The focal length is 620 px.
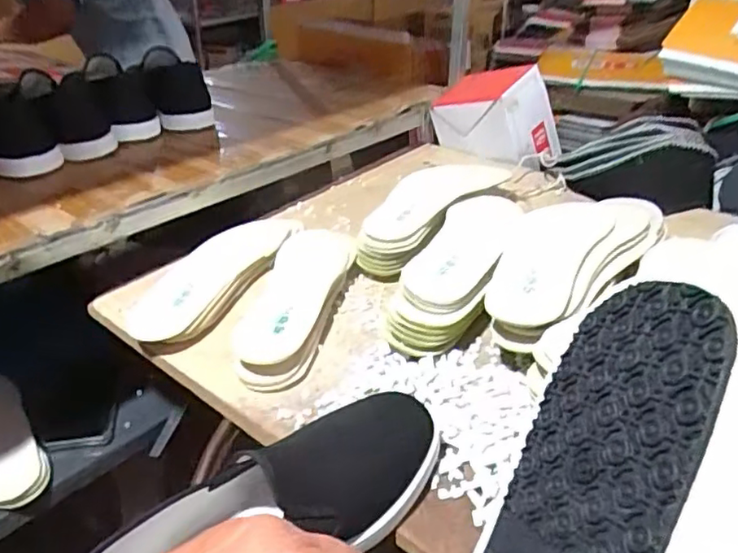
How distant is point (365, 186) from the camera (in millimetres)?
868

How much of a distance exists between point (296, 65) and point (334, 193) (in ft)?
1.570

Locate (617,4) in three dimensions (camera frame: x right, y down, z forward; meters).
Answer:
(0.513, -0.564, 1.313)

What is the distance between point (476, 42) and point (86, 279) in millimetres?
1714

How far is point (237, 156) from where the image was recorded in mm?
795

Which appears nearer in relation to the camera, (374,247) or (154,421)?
(374,247)

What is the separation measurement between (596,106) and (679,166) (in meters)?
0.583

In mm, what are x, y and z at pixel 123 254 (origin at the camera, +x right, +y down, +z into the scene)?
(-415, -38, 1036)

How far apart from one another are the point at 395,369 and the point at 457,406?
7.1cm

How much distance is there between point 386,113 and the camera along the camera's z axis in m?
0.932

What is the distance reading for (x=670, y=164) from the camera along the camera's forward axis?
77.9 cm

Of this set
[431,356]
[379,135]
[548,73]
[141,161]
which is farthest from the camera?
[548,73]

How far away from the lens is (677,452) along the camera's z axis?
0.510 ft

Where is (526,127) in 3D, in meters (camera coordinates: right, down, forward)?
(0.228, -0.218, 0.917)

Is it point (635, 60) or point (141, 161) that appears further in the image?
point (635, 60)

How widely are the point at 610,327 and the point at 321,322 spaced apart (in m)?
0.417

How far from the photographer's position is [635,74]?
129.6 centimetres

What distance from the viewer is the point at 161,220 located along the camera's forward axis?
677 millimetres

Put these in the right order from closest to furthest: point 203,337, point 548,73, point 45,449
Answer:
point 203,337 < point 45,449 < point 548,73

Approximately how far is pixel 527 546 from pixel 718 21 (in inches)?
37.26

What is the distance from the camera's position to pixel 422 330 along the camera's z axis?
0.543 m

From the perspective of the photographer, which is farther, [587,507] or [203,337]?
[203,337]

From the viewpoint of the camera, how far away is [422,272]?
0.572 m
